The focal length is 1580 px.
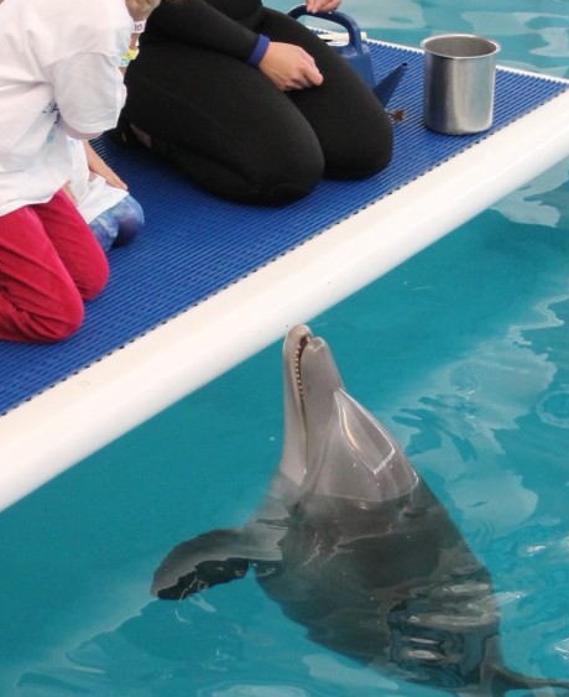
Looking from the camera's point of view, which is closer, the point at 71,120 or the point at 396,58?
the point at 71,120

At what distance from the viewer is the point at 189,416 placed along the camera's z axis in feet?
11.8

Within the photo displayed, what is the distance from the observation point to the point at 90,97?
2.89 m

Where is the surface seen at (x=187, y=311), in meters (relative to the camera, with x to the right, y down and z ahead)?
(-0.20, -0.08, 3.21)

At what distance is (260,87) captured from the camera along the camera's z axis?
3.69m

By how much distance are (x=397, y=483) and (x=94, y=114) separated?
88 cm

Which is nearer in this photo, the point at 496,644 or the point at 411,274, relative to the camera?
the point at 496,644

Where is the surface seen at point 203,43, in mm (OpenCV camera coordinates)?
(-191, -716, 3717)

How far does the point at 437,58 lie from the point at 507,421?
3.17 ft

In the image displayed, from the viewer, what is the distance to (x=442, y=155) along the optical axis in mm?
3927

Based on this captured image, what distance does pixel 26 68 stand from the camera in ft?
9.50

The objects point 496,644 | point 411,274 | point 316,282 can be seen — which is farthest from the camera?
point 411,274

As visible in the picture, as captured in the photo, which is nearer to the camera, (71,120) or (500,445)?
(71,120)

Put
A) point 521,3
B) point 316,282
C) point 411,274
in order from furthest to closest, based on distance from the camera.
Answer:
point 521,3 → point 411,274 → point 316,282

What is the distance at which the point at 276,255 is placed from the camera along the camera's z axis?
3448mm

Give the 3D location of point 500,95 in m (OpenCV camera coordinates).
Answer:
(0.59, -0.69, 4.29)

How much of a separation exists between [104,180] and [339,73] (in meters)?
0.74

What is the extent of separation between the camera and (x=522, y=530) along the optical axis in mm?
3195

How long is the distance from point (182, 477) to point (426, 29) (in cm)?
255

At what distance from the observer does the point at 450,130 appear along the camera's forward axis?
4028 millimetres

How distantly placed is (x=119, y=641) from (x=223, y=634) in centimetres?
19

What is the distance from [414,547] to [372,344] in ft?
3.59

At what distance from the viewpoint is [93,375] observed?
2984mm
